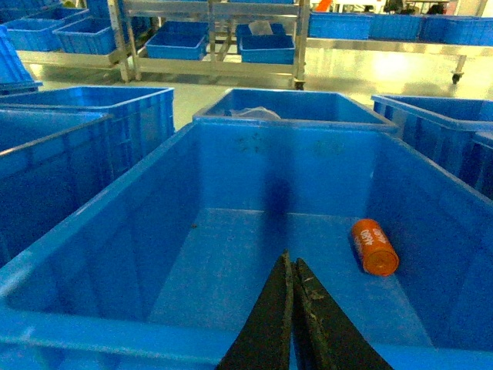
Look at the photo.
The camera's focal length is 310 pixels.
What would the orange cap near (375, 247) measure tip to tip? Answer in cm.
Roughly 8.9 cm.
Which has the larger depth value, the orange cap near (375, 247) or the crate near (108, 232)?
The orange cap.
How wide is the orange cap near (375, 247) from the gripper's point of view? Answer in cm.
Roughly 4.6 cm.
